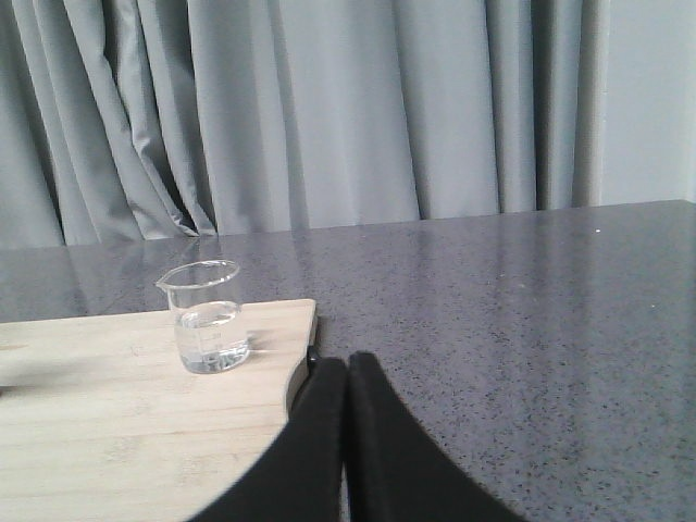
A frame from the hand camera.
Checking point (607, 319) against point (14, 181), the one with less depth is point (607, 319).
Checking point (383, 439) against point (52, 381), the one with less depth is point (383, 439).
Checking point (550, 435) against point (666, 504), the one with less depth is point (666, 504).
